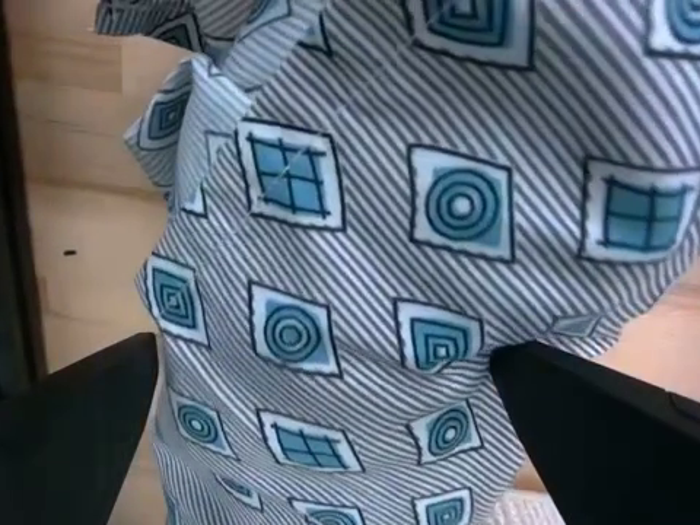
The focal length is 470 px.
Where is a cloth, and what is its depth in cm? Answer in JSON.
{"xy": [446, 172], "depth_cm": 7.5}
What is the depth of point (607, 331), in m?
0.090
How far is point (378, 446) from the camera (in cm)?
10.2
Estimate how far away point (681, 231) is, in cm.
7.4
